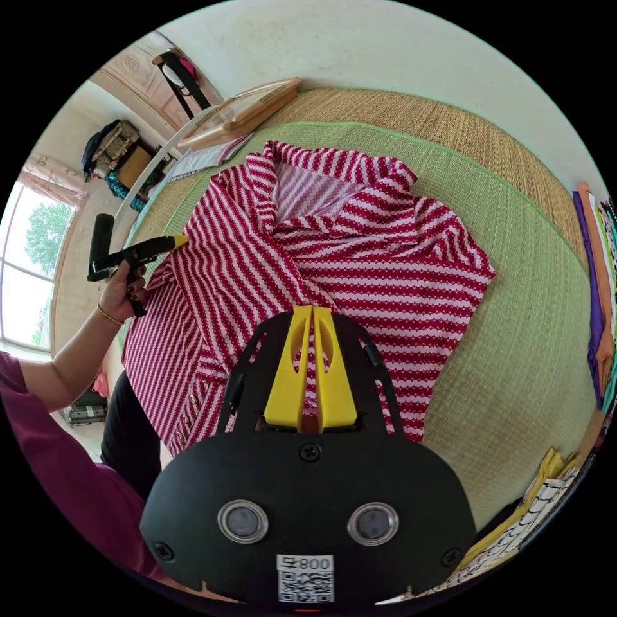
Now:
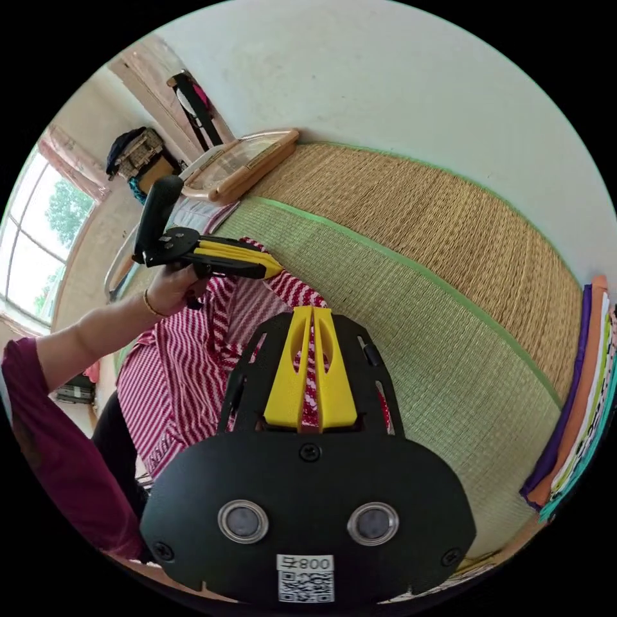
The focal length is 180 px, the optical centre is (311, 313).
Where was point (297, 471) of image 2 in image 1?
on the gripper
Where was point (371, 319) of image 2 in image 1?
[430, 175]
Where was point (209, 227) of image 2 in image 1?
[225, 155]
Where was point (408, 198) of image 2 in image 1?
[420, 115]
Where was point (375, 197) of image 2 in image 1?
[392, 113]
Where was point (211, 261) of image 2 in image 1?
moved
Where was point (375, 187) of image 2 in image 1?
[390, 108]
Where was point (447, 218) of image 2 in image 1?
[454, 128]
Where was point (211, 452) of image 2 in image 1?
on the gripper
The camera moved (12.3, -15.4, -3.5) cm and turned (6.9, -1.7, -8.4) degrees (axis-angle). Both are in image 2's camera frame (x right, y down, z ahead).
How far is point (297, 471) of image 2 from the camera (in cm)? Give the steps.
In image 1: it moves with the camera, so can't triangulate
Estimated depth ≈ 3.9 cm
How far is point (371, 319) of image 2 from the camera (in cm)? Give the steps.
In image 1: (430, 175)
Lens distortion: too large to triangulate
Estimated depth ≈ 22.7 cm
